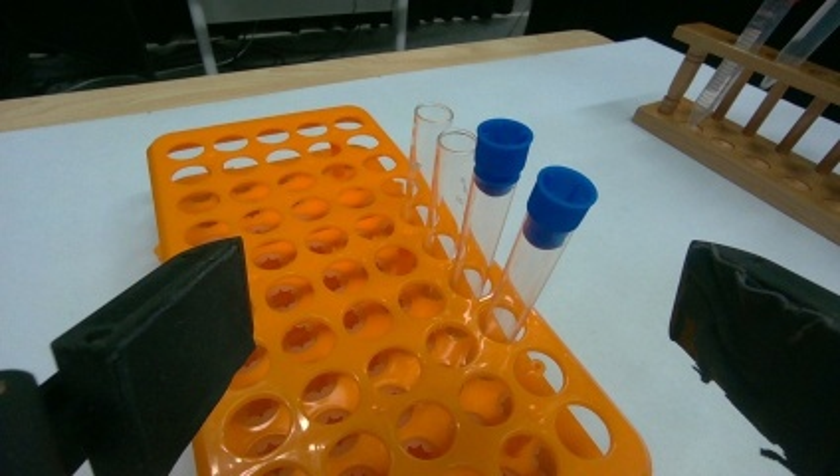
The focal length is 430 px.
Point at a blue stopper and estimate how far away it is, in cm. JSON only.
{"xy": [506, 135], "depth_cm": 12.8}
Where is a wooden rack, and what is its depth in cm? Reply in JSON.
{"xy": [791, 181], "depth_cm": 32.3}
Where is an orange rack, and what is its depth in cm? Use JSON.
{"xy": [381, 389], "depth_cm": 14.2}
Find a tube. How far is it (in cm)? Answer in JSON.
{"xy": [563, 193], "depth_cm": 11.4}
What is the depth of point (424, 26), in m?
2.308
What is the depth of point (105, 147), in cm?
29.6
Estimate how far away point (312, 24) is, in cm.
203.0
